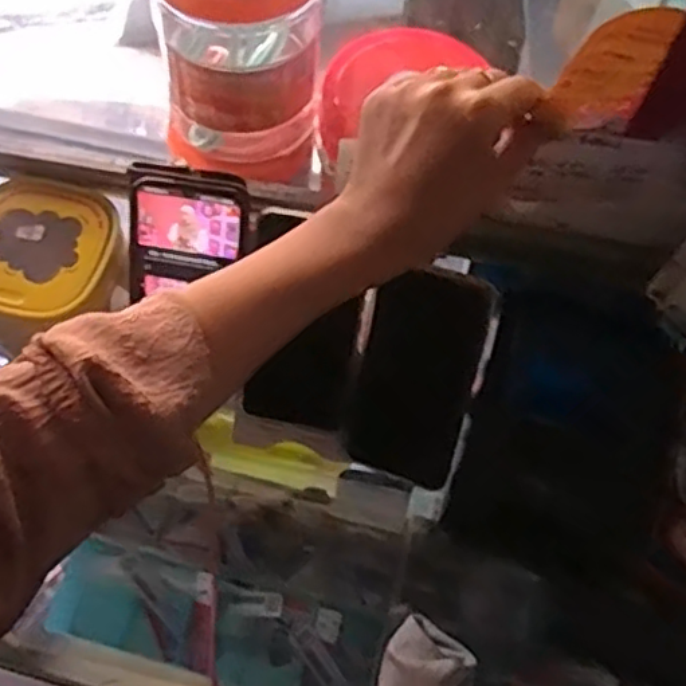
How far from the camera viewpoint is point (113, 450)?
0.357 meters

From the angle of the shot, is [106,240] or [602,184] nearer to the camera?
[602,184]

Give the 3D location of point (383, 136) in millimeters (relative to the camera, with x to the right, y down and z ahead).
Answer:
(20, -107, 404)

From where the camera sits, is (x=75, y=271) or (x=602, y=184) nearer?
(x=602, y=184)

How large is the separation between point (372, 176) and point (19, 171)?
30.2cm

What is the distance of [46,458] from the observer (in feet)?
1.143

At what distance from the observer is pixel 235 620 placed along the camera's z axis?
2.260 feet

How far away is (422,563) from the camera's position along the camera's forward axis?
692 mm

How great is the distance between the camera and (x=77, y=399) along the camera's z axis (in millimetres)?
358

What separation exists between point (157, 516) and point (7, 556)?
0.370 m

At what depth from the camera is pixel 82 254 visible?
1.758 ft

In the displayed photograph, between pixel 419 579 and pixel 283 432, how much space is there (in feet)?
0.684

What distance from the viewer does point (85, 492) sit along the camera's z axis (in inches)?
14.22

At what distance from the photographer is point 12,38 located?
2110mm

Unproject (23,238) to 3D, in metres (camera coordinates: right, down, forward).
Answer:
(-0.222, -0.073, 0.538)

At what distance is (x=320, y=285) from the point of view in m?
0.400

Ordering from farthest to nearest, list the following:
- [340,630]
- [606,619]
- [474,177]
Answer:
1. [340,630]
2. [606,619]
3. [474,177]

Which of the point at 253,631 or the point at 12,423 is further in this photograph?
the point at 253,631

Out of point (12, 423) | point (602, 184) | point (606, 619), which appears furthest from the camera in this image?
point (606, 619)

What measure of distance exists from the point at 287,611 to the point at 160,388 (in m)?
0.363

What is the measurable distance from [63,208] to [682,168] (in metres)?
0.401

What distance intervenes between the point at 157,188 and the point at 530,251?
251 millimetres

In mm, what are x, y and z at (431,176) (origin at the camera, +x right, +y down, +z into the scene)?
(43, -82, 388)
